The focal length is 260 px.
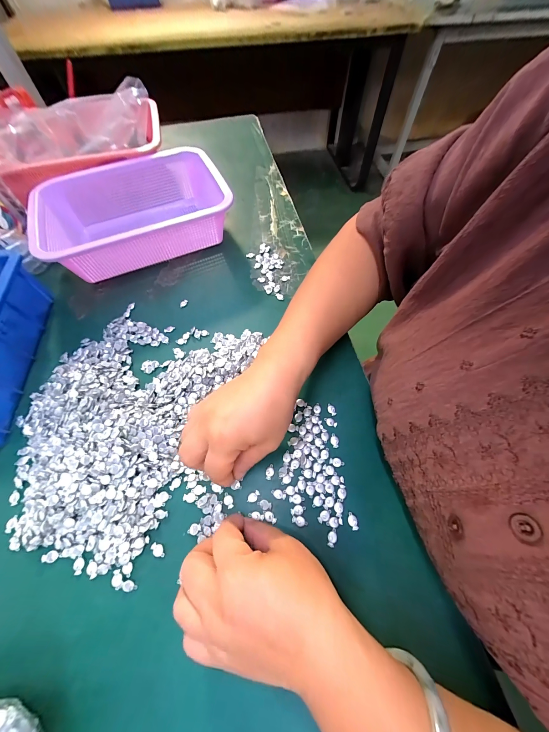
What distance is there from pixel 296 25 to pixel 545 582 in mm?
1722

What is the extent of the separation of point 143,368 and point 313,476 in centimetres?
23.4

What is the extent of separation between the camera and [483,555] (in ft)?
0.498

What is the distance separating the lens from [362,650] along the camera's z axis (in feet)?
0.482

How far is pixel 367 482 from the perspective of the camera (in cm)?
25.3

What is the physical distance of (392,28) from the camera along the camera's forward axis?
1.083 metres

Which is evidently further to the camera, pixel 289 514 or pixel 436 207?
pixel 289 514

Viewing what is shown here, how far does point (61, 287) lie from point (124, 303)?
0.108 meters

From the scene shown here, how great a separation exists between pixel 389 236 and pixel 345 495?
237 mm

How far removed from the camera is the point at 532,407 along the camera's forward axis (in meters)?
0.142

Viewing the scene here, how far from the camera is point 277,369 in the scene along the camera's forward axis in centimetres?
22.0

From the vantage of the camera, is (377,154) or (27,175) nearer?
(27,175)

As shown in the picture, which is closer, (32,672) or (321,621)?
(321,621)

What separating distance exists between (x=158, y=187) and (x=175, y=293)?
204mm

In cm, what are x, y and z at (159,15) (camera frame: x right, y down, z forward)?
(-48.2, -147.2, 109.7)

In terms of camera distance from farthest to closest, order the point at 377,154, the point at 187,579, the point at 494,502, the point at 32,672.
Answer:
the point at 377,154 → the point at 32,672 → the point at 187,579 → the point at 494,502

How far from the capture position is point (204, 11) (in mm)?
1061

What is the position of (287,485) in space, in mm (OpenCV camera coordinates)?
(13, 116, 253)

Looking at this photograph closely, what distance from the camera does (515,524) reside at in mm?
144

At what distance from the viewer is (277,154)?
1.992 meters

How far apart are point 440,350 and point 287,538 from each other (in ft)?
0.584

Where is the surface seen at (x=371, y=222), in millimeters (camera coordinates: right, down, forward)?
(95, -140, 256)

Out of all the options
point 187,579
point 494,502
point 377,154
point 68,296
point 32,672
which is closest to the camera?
point 494,502
